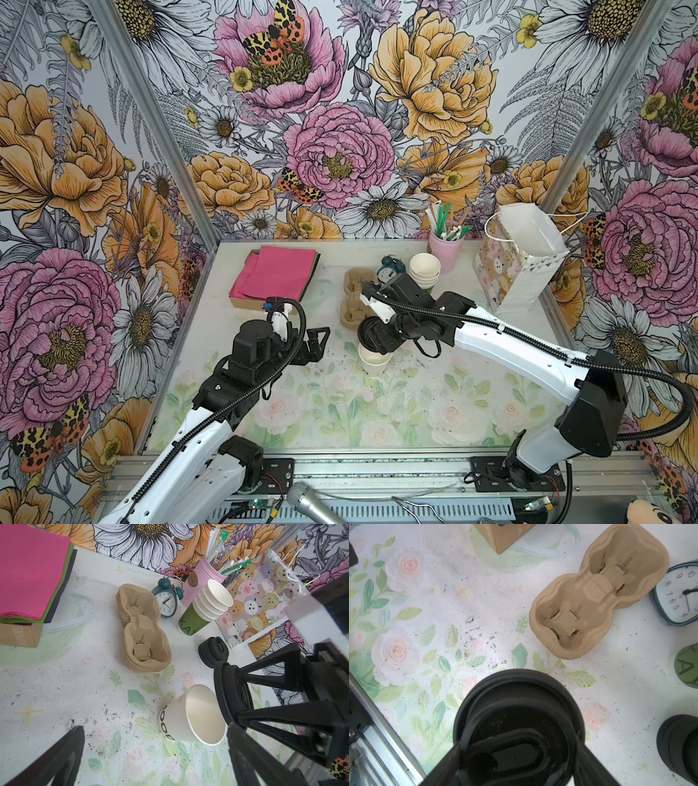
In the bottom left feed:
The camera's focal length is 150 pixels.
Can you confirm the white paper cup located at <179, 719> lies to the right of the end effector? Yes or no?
yes
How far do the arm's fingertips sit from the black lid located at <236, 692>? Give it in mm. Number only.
120
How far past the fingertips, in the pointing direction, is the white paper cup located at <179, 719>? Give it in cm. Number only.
10.6
